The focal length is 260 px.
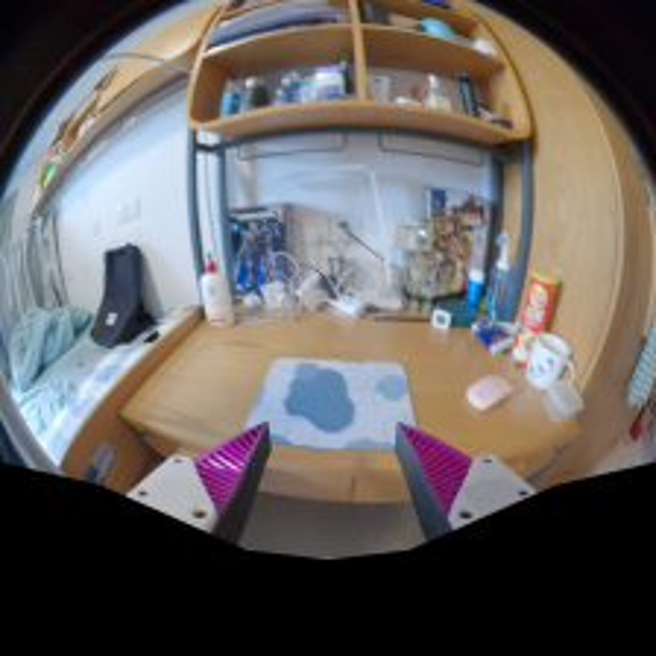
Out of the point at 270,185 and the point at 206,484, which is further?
the point at 270,185

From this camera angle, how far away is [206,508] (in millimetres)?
64

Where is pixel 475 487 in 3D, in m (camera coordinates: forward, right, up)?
(0.072, 0.058, -0.063)

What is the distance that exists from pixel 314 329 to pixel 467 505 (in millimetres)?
597

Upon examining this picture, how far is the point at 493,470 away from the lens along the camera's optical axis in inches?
3.15

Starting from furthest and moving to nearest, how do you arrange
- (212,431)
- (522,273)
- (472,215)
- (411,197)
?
1. (411,197)
2. (472,215)
3. (522,273)
4. (212,431)

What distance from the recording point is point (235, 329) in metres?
0.658

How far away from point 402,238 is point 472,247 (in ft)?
0.741

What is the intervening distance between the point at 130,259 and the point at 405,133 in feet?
3.774

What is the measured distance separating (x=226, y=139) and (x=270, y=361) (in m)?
0.655

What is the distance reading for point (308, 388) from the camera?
0.454 meters

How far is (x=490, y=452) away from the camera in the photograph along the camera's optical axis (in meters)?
0.293

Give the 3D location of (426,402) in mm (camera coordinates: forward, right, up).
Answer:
(406, 168, -130)

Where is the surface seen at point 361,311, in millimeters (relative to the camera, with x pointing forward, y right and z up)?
(689, 89, 42)

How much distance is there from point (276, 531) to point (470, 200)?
1.349 meters

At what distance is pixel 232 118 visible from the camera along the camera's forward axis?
1.298 ft

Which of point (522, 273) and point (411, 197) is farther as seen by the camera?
point (411, 197)

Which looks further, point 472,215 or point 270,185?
point 270,185

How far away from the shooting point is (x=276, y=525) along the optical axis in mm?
779

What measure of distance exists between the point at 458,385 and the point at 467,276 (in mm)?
429

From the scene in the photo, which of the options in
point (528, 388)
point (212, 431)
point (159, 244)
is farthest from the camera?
point (159, 244)

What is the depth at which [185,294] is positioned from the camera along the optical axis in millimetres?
964

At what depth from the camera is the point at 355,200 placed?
0.725 m
